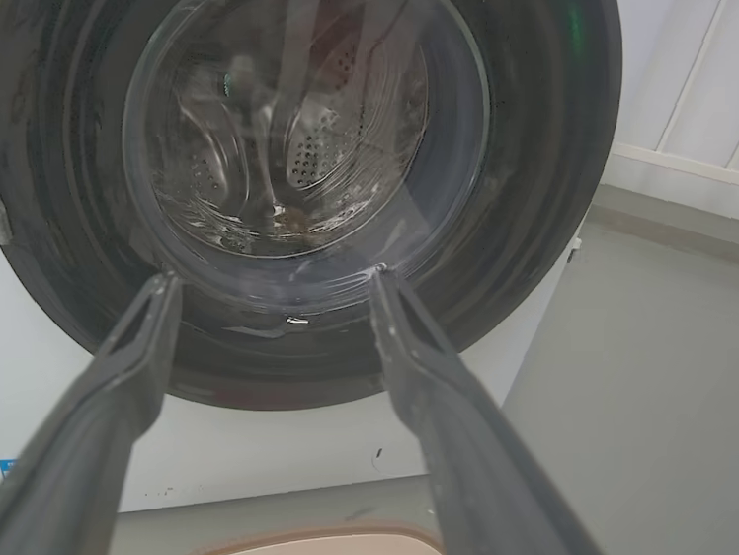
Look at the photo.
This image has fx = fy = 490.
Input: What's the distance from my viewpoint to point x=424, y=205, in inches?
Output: I'd say 19 inches.
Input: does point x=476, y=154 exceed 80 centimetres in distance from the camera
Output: no
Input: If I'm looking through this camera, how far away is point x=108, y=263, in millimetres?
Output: About 383 millimetres.
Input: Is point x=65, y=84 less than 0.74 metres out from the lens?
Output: yes
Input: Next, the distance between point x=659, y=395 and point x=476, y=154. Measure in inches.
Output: Just about 29 inches.
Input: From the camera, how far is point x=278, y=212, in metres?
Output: About 0.48 metres.
